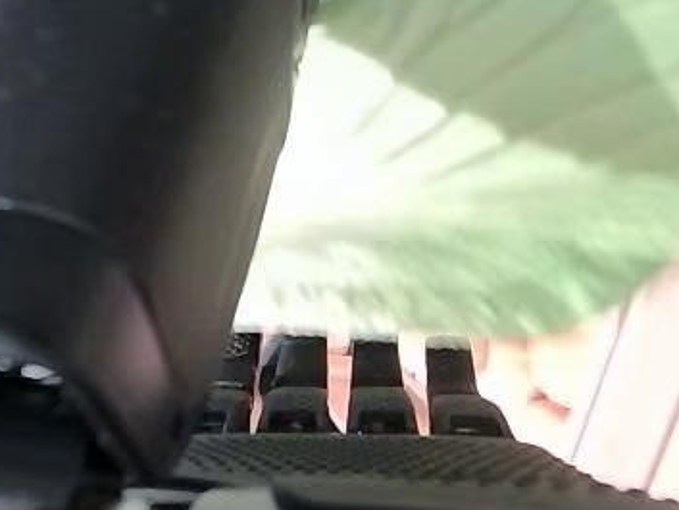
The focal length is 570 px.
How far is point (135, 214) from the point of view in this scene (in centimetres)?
5.2

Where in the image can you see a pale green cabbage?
[604,60]

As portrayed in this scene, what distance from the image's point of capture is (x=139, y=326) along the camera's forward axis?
50 mm

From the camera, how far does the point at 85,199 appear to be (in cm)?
5.0

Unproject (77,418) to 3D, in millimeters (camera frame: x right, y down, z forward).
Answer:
(-23, 14, 49)

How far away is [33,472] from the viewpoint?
1.88 inches

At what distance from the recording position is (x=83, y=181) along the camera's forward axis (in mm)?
51

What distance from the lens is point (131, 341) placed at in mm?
50

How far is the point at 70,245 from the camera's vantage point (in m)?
0.048

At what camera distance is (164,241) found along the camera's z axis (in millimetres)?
53

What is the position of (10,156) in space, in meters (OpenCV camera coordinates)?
(-0.028, -0.008, 0.049)
